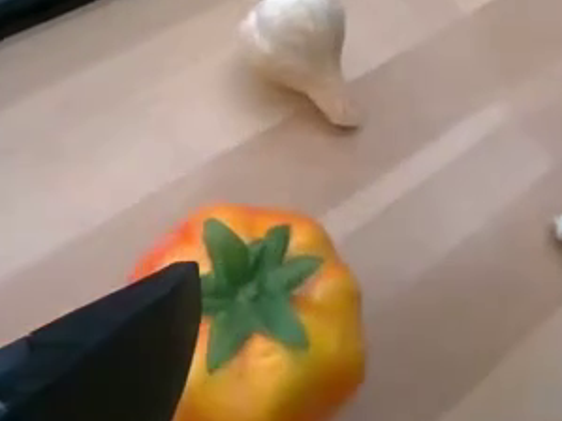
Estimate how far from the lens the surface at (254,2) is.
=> Approx. 29.7 cm.
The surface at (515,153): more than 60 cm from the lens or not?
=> Nope.
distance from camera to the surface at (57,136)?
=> Approx. 26.2 cm.
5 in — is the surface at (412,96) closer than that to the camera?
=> Nope.
